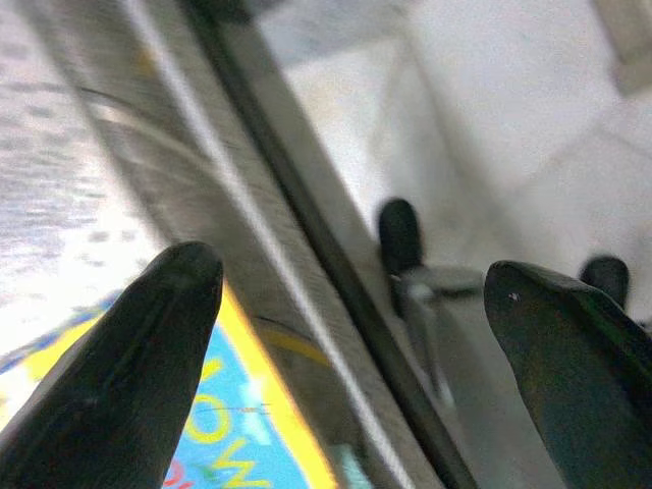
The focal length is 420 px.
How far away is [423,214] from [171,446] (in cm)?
59.0

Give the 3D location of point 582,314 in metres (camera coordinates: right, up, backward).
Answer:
(0.043, -0.011, -0.070)

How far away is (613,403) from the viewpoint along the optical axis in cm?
6.3

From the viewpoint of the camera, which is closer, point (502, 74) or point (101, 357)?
point (101, 357)

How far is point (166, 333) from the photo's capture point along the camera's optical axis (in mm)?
70

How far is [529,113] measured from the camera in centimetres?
59.4

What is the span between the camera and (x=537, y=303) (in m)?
0.08

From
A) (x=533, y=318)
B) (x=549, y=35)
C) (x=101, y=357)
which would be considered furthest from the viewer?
(x=549, y=35)

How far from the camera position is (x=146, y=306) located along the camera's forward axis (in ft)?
0.23

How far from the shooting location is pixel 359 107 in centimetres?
61.5

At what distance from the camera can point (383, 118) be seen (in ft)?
2.02

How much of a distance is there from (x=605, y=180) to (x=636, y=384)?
65.3 cm

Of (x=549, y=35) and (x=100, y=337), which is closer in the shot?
(x=100, y=337)

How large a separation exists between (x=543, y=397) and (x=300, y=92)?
0.61m

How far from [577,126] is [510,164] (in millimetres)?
102

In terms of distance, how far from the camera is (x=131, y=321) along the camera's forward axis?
67 mm

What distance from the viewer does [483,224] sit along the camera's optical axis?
0.63 meters

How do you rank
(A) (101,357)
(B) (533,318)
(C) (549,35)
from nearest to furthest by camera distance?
1. (A) (101,357)
2. (B) (533,318)
3. (C) (549,35)

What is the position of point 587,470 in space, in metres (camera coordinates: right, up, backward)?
(0.042, -0.036, -0.067)

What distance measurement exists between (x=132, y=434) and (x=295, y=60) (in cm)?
62.7

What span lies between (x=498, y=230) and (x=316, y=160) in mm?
298

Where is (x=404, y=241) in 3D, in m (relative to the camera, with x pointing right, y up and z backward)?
(0.115, 0.009, -0.644)

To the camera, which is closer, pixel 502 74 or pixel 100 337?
pixel 100 337
